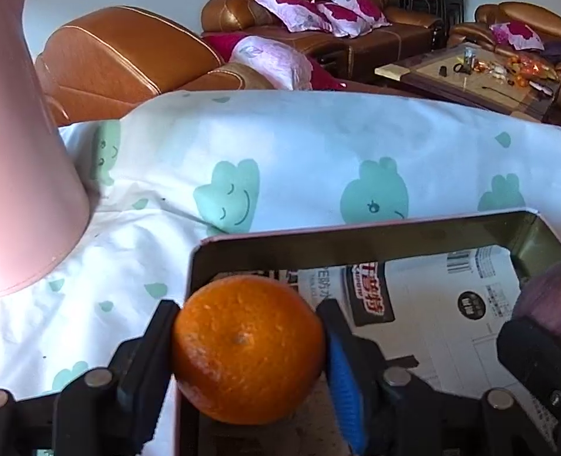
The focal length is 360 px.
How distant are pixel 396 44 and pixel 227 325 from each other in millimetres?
2773

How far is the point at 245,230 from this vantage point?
233 millimetres

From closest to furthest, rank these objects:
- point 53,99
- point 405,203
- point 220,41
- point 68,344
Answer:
1. point 68,344
2. point 405,203
3. point 220,41
4. point 53,99

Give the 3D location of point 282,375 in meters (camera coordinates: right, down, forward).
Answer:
(0.001, 0.039, 0.091)

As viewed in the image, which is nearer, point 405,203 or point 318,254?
point 318,254

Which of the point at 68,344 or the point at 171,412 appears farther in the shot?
the point at 68,344

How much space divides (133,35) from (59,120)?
2.620 ft

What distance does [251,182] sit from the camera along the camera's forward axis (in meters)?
0.235

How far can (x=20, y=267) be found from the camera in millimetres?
193

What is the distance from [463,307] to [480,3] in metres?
4.396

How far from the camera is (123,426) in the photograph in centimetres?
6.5

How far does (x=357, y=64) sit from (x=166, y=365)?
2.289 meters

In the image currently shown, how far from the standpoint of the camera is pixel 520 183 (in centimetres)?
21.1

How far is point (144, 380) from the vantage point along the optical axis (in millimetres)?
77

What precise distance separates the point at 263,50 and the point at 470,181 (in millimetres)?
1126

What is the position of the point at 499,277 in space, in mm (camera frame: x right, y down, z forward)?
(138, 31, 194)

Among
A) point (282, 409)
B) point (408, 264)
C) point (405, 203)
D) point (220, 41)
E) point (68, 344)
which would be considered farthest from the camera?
point (220, 41)

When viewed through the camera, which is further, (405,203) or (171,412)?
(405,203)

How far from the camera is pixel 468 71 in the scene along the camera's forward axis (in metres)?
1.519

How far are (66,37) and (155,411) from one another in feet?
4.501

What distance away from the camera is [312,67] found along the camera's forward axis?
1.269 meters

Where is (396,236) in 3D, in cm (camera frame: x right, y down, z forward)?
(5.9, 0.5, 17.7)

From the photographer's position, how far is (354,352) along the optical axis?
90mm
